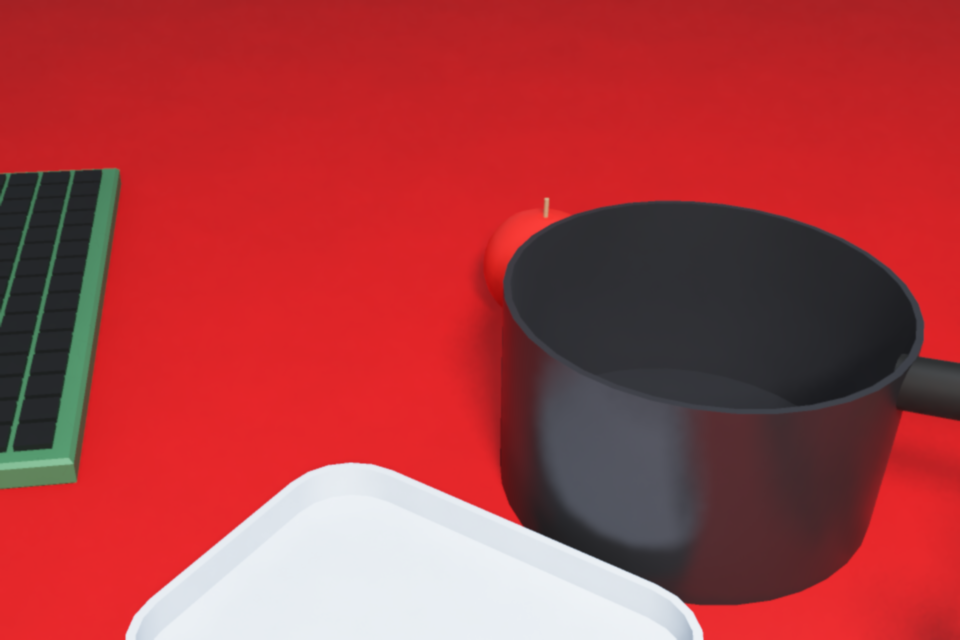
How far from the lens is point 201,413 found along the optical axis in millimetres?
586

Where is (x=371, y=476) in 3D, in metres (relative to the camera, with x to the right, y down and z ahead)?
(-0.046, 0.067, 0.528)

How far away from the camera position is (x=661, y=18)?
1116 mm

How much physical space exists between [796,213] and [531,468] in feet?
1.18

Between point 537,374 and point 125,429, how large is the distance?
0.21 meters

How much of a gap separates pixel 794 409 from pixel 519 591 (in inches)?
5.16

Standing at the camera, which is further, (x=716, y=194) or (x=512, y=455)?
(x=716, y=194)

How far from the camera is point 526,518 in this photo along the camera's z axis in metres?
0.52

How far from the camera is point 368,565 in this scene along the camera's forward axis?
0.50m

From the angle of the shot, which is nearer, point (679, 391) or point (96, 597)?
point (96, 597)

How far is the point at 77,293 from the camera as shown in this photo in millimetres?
643

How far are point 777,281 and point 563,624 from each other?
0.669 ft

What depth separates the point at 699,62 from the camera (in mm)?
1020

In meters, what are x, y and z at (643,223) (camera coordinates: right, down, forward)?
(0.077, -0.045, 0.581)

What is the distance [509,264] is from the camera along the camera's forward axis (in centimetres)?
52.3

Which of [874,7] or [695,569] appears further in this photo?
[874,7]

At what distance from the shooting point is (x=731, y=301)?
59.9 cm
